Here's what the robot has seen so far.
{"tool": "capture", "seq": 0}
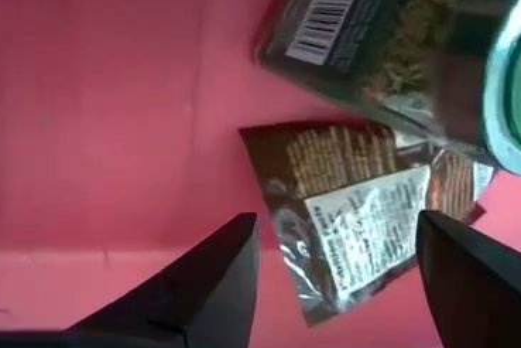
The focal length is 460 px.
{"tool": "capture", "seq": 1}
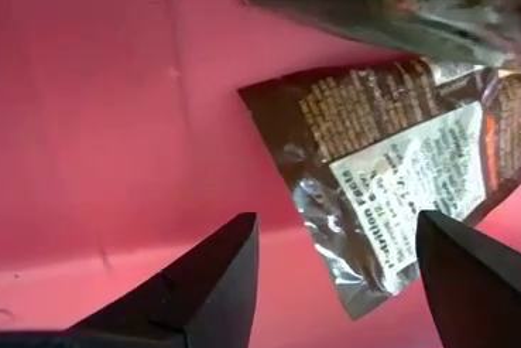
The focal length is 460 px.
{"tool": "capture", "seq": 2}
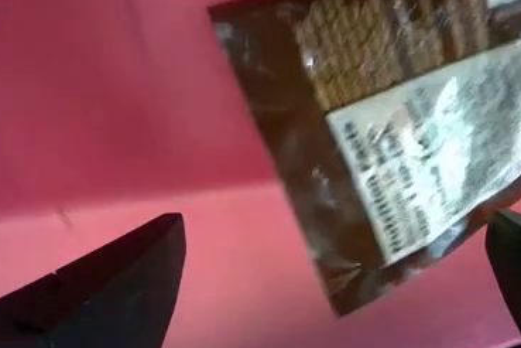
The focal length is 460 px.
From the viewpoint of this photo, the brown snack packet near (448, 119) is 0.12 meters away.
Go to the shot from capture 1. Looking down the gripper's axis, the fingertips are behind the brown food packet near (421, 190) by 0.05 meters.
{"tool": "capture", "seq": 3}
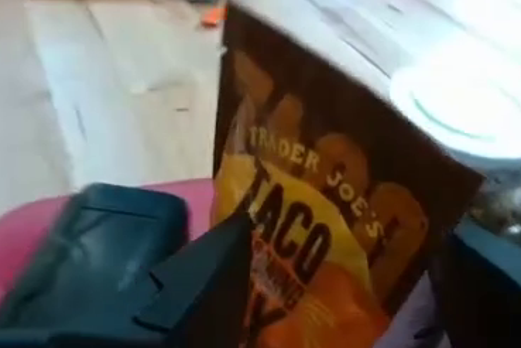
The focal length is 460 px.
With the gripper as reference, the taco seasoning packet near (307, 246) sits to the left.
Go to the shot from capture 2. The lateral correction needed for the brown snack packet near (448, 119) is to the right.
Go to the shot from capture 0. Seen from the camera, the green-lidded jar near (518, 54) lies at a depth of 0.09 meters.
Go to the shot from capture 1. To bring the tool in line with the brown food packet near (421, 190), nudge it right.
